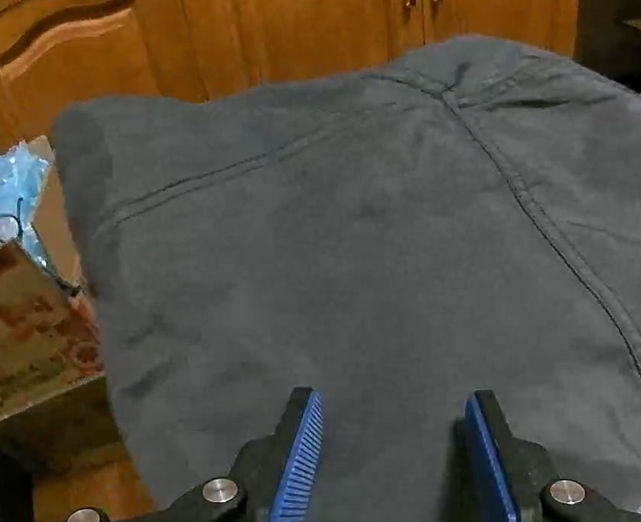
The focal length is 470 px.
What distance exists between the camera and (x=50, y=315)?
1.593ft

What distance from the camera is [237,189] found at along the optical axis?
0.184 m

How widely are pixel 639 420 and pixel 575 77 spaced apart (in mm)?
183

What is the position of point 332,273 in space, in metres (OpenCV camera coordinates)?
(0.004, 0.004, 0.155)

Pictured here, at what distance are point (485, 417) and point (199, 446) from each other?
0.073 metres

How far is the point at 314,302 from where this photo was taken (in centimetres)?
14.8

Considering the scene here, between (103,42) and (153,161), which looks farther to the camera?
(103,42)

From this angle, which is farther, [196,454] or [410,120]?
[410,120]

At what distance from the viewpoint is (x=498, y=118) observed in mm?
205

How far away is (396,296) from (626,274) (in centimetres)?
8.1

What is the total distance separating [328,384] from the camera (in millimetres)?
128

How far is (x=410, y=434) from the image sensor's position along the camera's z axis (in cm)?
11.5

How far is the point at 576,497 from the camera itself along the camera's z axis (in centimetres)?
6.4

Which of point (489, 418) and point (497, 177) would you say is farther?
point (497, 177)

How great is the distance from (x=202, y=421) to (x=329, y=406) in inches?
1.39

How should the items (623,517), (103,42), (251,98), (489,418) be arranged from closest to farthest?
(623,517)
(489,418)
(251,98)
(103,42)

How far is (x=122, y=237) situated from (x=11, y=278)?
384 millimetres

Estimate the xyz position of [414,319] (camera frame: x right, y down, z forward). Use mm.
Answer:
(28, 18, 139)

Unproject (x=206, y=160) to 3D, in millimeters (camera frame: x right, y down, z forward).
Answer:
(-49, -43, 196)

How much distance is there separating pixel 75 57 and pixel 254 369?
68.1 cm

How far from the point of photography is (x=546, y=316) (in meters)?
0.132

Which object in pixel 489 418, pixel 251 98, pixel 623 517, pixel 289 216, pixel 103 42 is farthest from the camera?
pixel 103 42

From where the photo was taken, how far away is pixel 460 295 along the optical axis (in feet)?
0.470
